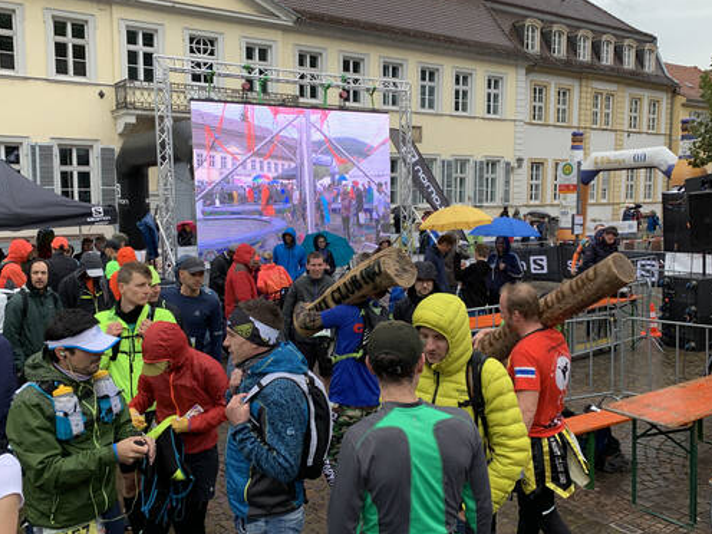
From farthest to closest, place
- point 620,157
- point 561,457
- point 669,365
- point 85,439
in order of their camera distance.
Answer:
point 620,157, point 669,365, point 561,457, point 85,439

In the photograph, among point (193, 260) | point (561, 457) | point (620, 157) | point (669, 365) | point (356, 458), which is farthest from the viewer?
point (620, 157)

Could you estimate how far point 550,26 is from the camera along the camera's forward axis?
2996 cm

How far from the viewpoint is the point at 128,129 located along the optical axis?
18390mm

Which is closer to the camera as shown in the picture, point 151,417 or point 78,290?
point 151,417

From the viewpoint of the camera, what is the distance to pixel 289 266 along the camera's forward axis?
10.6m

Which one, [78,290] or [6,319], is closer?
[6,319]

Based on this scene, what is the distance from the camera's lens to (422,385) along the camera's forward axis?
3.05 m

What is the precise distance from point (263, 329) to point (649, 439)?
16.2ft

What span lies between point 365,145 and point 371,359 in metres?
14.4

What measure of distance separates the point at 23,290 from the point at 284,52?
18.4 metres

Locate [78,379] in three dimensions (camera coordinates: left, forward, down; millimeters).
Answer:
(1199, 2727, 486)

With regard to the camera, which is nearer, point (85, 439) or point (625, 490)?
point (85, 439)

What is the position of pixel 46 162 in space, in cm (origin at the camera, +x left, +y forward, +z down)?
(860, 1750, -289)

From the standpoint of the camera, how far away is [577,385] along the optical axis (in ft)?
26.3

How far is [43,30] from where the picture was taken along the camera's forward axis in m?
17.3

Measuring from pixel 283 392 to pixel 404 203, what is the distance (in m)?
16.1

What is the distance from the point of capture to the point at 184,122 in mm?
14076

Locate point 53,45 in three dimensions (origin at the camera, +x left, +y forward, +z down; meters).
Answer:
(8.41, 17.49, -6.17)

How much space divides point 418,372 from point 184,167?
14615 millimetres

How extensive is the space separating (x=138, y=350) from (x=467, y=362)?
7.26ft

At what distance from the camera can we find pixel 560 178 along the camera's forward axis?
825 inches

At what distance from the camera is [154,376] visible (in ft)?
10.9
